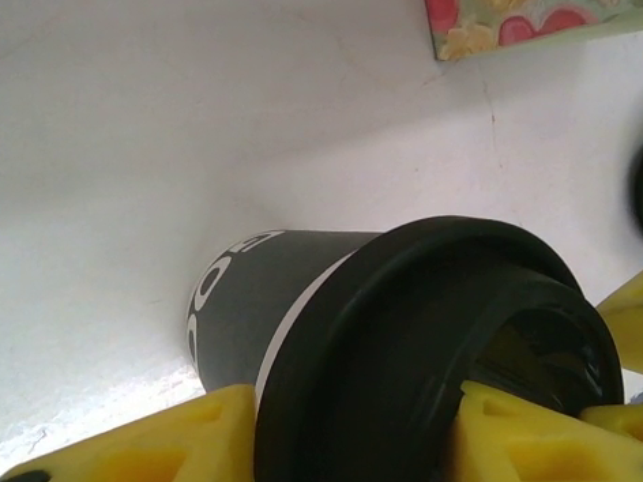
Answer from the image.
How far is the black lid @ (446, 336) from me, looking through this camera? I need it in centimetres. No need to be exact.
Its depth is about 9 cm.
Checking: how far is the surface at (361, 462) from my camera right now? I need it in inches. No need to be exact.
3 in.
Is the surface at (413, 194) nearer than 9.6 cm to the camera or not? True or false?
false
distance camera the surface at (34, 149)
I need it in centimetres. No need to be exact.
Estimated at 16 cm.
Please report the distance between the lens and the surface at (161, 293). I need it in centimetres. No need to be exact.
Roughly 19 cm.
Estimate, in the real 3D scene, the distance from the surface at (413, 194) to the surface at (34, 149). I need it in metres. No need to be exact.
About 0.15 m.
